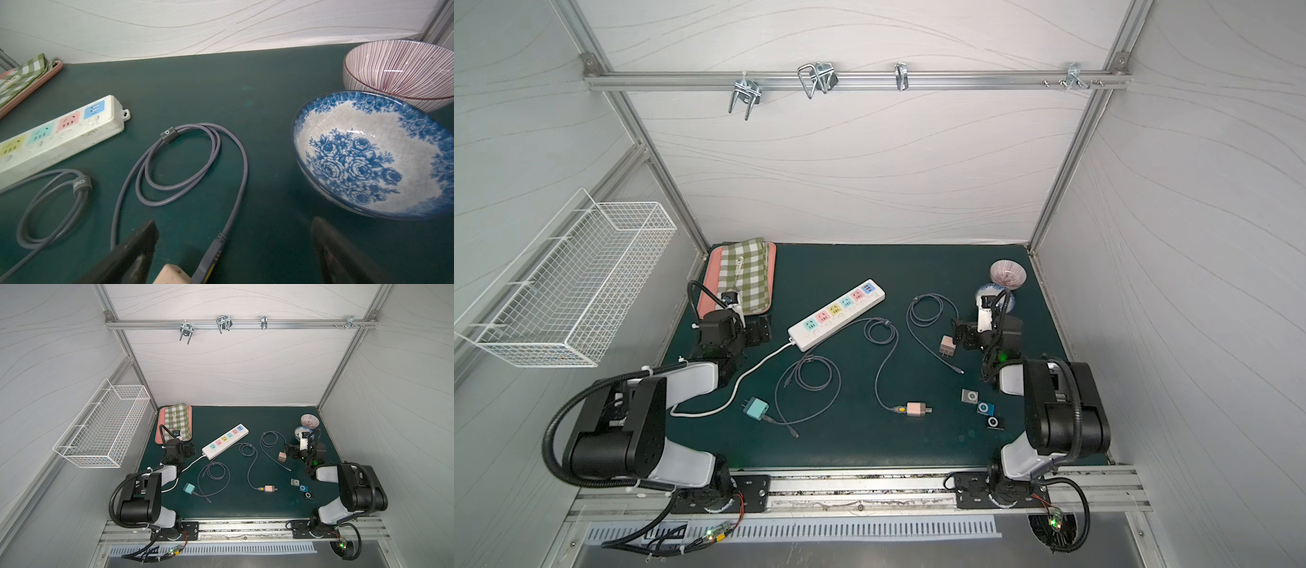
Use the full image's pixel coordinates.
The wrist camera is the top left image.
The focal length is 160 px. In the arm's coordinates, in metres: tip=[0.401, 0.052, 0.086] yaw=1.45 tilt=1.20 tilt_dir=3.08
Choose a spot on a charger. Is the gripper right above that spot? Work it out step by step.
Charger: at (172, 275)
Where the gripper would land: (244, 252)
Gap right in the image: about -0.054 m
Gap up in the image: about -0.018 m
Image right, in the arm's axes = (cos(yaw), sin(yaw)) = (cos(1.45), sin(1.45)) = (0.121, 0.993)
Image up, in the arm's axes = (-sin(yaw), cos(yaw)) = (-0.993, 0.121)
Move = gap right * image right + gap up * image up = -0.054 * (0.121, 0.993) + (-0.018) * (-0.993, 0.121) = (0.011, -0.056) m
New position = tip + move = (0.401, 0.052) + (0.011, -0.056) = (0.412, -0.004) m
Length of the move = sqrt(0.011^2 + (-0.056)^2) = 0.057 m
Lined up (within 0.02 m)? 0.057 >= 0.02, so no
